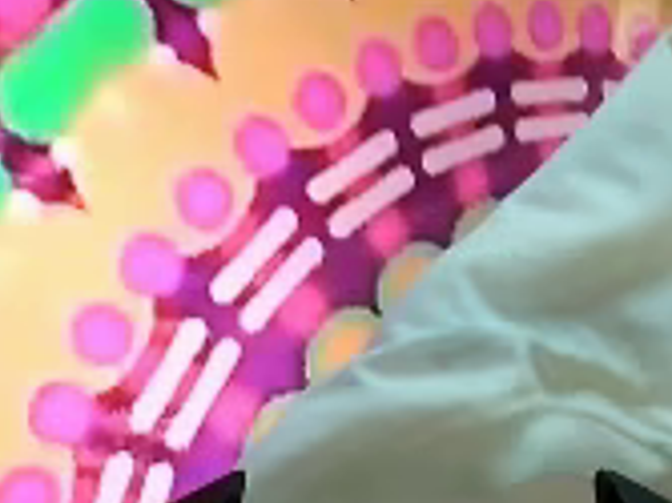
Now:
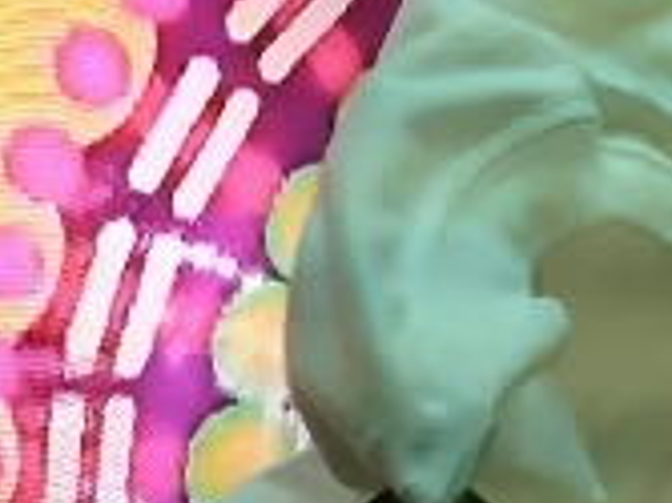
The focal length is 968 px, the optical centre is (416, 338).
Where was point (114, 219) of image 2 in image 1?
[192, 318]
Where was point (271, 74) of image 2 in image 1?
[338, 231]
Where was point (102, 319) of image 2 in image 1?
[161, 398]
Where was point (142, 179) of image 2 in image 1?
[220, 292]
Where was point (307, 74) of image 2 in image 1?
[365, 236]
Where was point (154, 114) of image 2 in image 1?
[241, 244]
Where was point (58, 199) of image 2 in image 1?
[151, 295]
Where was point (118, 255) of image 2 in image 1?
[186, 349]
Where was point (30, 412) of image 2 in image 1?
[85, 462]
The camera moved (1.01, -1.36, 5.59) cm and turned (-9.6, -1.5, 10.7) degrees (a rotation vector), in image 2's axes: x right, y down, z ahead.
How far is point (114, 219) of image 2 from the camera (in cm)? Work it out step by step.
Match in image 1: (192, 318)
Lens distortion: small
Without the rotation = (192, 318) rotated by (9.6, 1.5, -10.7) degrees = (200, 196)
Shift in x = 200 − 114 = 86 px
Pixels from centre = 200 − 416 = -216 px
Depth = (focal length × move right − pixels from centre × move ahead) / shift = (968 × 1.01 − (-216) × 5.59) / 86 = (977.68 − (-1207.44)) / 86 = 2185.12 / 86 = 25.4 cm
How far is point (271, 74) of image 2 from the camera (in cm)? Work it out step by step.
Match in image 1: (338, 231)
Lens distortion: small
Without the rotation = (338, 231) rotated by (9.6, 1.5, -10.7) degrees = (327, 78)
Shift in x = 327 − 271 = 56 px
Pixels from centre = 327 − 416 = -89 px
Depth = (focal length × move right − pixels from centre × move ahead) / shift = (968 × 1.01 − (-89) × 5.59) / 56 = (977.68 − (-497.51)) / 56 = 1475.19 / 56 = 26.3 cm
